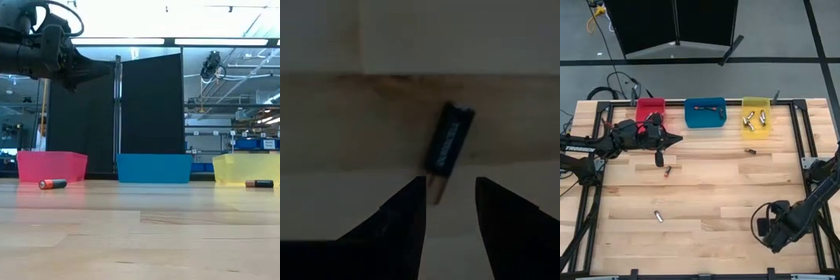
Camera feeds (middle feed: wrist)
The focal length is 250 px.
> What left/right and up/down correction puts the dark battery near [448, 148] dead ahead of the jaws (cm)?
0cm to the left; 1cm up.
